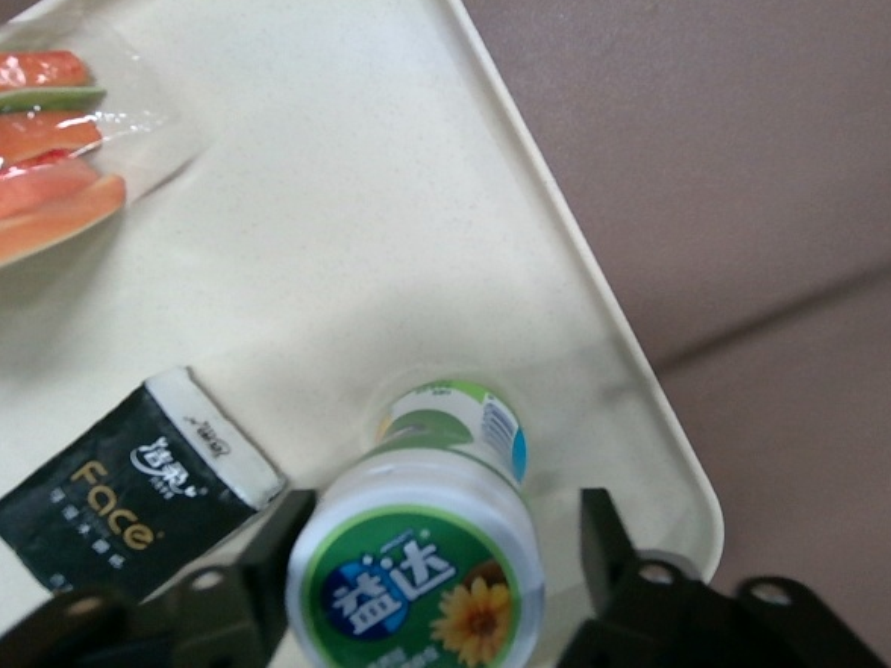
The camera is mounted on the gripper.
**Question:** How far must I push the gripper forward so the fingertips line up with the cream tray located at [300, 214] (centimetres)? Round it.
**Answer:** 5 cm

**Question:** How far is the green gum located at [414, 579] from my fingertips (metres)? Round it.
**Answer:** 0.04 m

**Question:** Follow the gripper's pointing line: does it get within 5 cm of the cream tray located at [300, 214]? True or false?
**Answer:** false

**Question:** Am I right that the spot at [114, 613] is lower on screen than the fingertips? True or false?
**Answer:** true

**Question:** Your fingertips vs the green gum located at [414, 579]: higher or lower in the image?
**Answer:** higher

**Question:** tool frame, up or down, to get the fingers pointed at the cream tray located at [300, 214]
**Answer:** up

